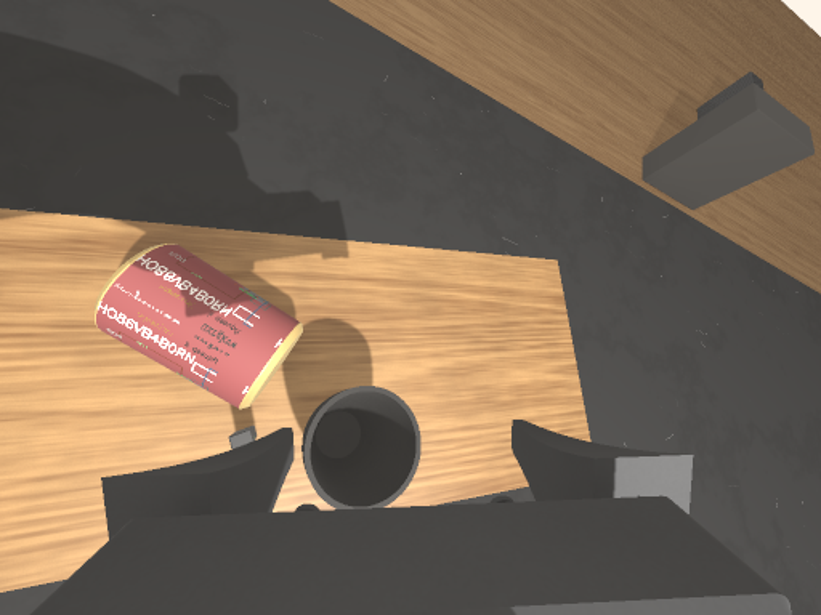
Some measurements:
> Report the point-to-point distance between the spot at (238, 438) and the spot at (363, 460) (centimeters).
9.7 cm
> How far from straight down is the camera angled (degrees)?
26 degrees
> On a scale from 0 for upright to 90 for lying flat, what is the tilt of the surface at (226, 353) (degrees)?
72 degrees
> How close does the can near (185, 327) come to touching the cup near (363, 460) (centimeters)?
3.8 cm
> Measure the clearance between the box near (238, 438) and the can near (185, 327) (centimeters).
1.4 cm
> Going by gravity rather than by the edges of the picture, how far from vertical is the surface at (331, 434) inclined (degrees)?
90 degrees
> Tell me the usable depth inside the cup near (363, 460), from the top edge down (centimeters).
9.7 cm
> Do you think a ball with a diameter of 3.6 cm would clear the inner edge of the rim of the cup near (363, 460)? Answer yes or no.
Yes
